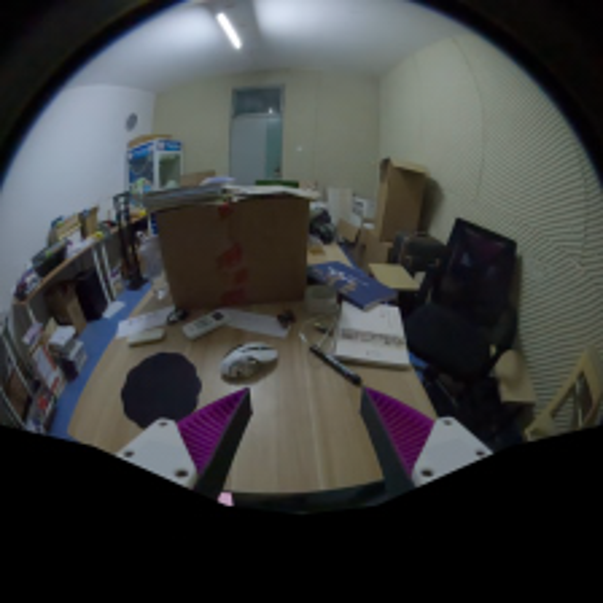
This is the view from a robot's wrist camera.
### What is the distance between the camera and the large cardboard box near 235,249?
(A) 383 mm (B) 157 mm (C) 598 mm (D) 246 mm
C

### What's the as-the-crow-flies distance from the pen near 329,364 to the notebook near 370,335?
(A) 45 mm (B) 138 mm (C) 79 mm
B

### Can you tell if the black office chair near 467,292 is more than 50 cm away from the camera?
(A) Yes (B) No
A

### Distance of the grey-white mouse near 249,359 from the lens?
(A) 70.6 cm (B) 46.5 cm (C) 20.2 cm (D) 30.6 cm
B

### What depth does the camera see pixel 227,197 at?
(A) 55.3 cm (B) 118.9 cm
A

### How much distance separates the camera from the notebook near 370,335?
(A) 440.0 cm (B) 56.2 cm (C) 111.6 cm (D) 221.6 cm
B

